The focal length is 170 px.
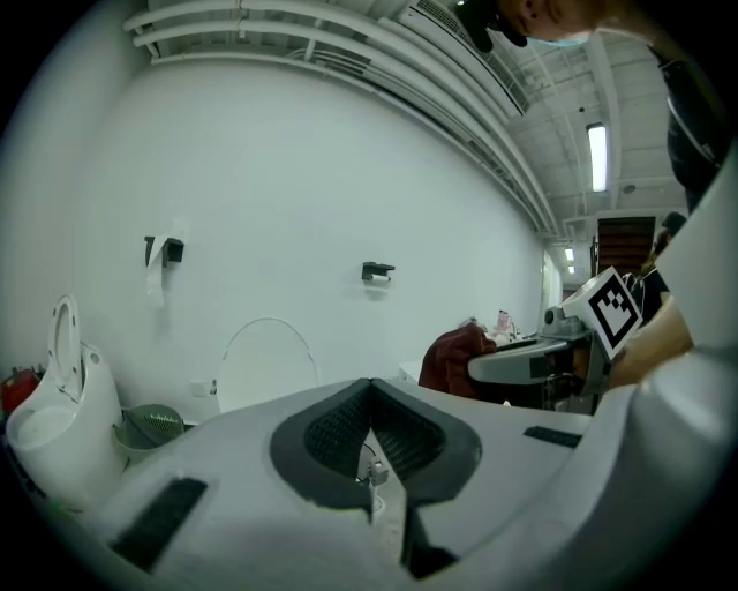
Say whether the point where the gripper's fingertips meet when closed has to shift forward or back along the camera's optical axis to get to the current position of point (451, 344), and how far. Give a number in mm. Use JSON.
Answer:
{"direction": "forward", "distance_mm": 64}

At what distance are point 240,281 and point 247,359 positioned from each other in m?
0.426

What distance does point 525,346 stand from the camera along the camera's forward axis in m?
0.160

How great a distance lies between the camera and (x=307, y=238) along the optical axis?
0.866 metres

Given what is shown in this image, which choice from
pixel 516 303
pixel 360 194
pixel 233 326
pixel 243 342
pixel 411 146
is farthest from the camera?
pixel 516 303

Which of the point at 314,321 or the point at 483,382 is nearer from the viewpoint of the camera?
the point at 483,382

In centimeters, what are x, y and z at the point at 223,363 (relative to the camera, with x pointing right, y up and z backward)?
(-47.9, -22.4, -45.2)

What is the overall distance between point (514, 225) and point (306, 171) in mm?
2850

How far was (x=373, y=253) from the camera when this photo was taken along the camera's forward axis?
104.8 centimetres

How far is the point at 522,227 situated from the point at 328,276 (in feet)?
10.738

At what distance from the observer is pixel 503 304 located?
1945 mm

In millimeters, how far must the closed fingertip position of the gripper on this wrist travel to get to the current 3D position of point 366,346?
1003

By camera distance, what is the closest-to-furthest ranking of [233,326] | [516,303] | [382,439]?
[382,439] < [233,326] < [516,303]

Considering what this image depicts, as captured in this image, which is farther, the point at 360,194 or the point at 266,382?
the point at 360,194

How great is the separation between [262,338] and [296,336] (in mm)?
120

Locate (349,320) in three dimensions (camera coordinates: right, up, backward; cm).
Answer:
(-11.3, -14.9, -101.2)

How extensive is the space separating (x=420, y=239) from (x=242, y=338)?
1201mm

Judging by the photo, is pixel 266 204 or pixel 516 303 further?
pixel 516 303

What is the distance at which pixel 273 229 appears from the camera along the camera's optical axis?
78.5 cm

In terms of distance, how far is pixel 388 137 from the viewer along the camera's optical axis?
1036 millimetres

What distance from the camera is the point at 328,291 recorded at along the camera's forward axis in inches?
37.09

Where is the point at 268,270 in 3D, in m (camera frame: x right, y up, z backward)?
(-0.502, 0.121, -0.791)

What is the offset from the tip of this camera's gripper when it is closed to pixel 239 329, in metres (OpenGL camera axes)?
(-0.440, -0.062, -0.386)

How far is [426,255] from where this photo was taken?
124.4cm

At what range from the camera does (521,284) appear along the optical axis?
2.273m

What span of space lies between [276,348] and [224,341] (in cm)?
42.8

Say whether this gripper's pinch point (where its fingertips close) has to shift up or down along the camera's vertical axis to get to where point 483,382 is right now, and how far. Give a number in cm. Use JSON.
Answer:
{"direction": "down", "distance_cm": 3.7}
